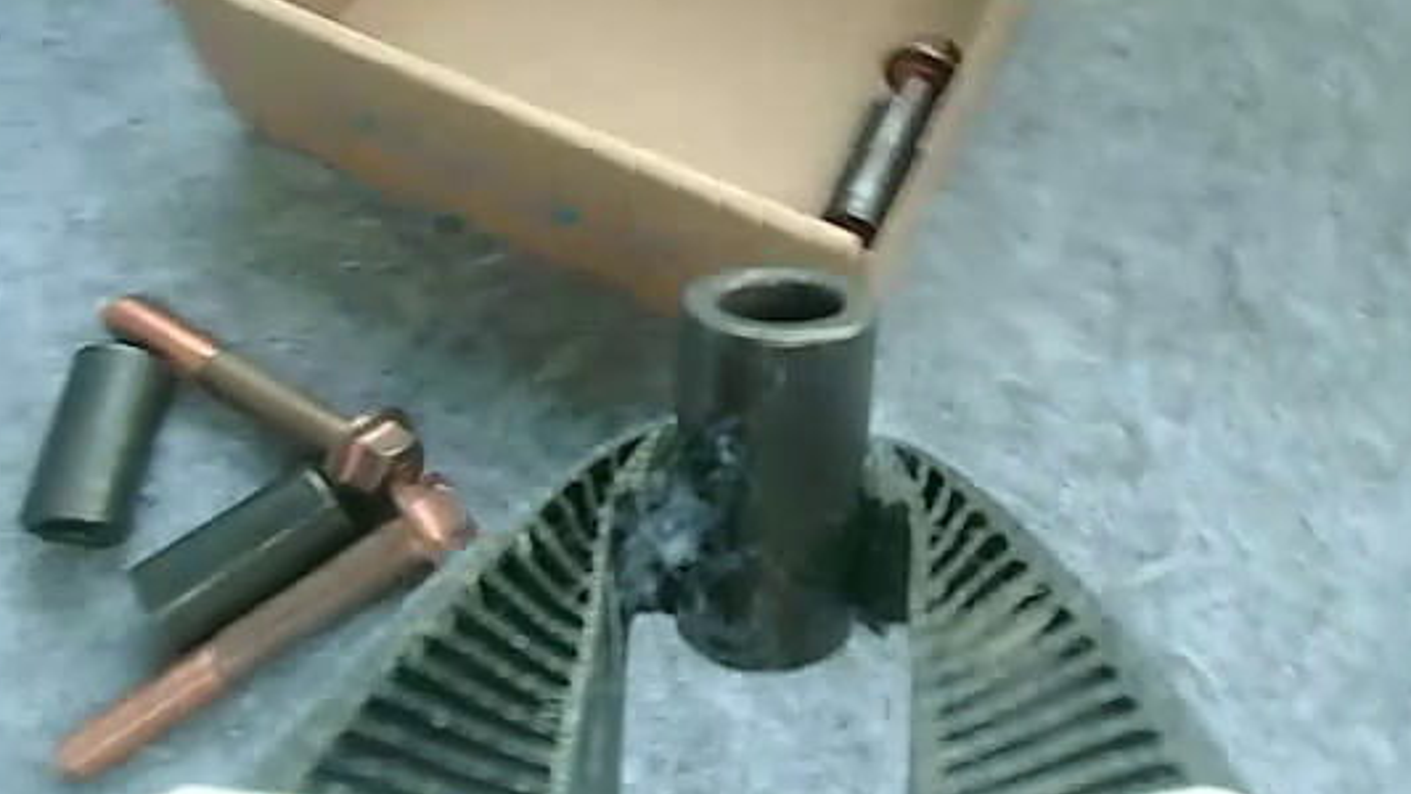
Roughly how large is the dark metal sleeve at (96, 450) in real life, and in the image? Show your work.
True span ≈ 3.7 cm
Edge pixels: (67, 543), (131, 344)
Span in pixels = √((131 − 67)² + (543 − 344)²) = 209 px
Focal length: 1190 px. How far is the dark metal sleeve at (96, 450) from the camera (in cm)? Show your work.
Depth = focal length × true span ÷ span in pixels = 1190 × 3.7 ÷ 209 = 21.1 cm
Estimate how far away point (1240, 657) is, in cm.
22.4
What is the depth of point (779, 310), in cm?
11.6
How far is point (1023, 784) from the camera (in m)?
0.08
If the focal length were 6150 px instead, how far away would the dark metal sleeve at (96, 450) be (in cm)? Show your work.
Depth = focal length × true span ÷ span in pixels = 6150 × 3.7 ÷ 209 = 108.9 cm
